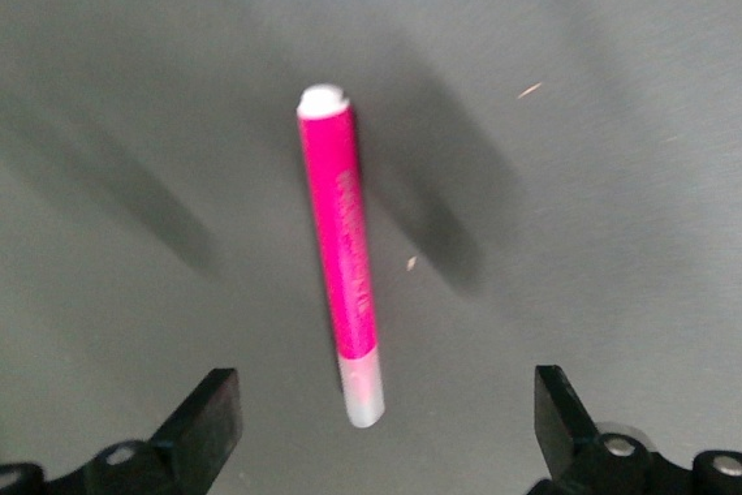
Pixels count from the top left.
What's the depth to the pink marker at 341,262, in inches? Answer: 6.4
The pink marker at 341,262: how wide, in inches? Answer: 0.6
